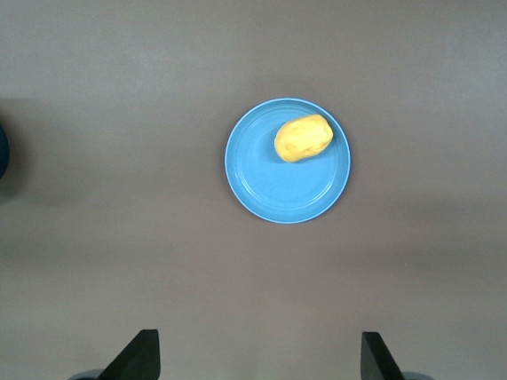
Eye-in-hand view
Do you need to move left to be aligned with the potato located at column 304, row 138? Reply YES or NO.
NO

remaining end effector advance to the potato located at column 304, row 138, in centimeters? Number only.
35.9

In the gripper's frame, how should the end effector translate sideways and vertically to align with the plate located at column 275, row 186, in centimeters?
0.3 left, then 5.8 up

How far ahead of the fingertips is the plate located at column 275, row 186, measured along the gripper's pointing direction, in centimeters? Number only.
41.4

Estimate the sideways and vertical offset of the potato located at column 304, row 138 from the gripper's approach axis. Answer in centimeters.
4.0 right, then 13.0 up

